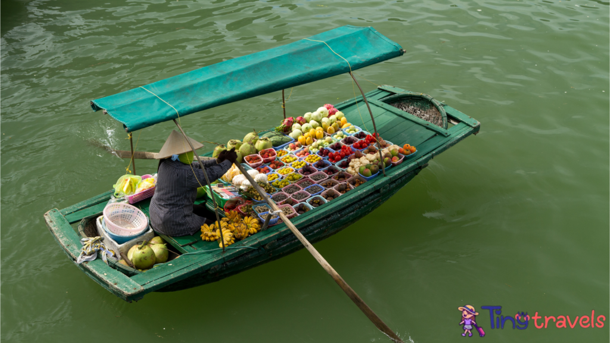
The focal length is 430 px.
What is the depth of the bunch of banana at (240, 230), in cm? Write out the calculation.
Edge pixels: (229, 229), (248, 229)
Physical span: about 22.9 cm
Span in the image = 248 - 229 = 19 px
Distance = focal length * physical span / span in the image = 430 * 22.9 / 19 = 518.3 cm
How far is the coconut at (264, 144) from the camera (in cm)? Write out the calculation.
Edge pixels: (254, 146), (271, 141)
Physical span: about 27.9 cm
Span in the image = sqrt((271 - 254)^2 + (146 - 141)^2) = 18 px
Distance = focal length * physical span / span in the image = 430 * 27.9 / 18 = 666.5 cm
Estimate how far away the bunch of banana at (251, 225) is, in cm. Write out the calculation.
Edge pixels: (246, 216), (254, 234)
Physical span: about 24.4 cm
Span in the image = sqrt((254 - 246)^2 + (234 - 216)^2) = 20 px
Distance = focal length * physical span / span in the image = 430 * 24.4 / 20 = 524.6 cm
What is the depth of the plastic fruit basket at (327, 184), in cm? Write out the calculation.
Edge pixels: (318, 184), (339, 182)
Physical span: about 30.3 cm
Span in the image = sqrt((339 - 318)^2 + (184 - 182)^2) = 21 px
Distance = focal length * physical span / span in the image = 430 * 30.3 / 21 = 620.4 cm
